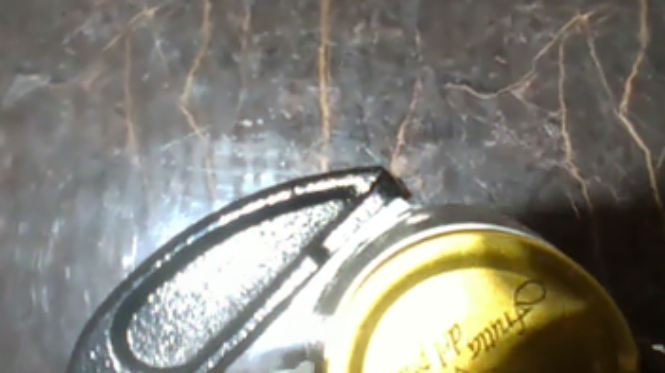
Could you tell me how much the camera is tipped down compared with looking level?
about 84°
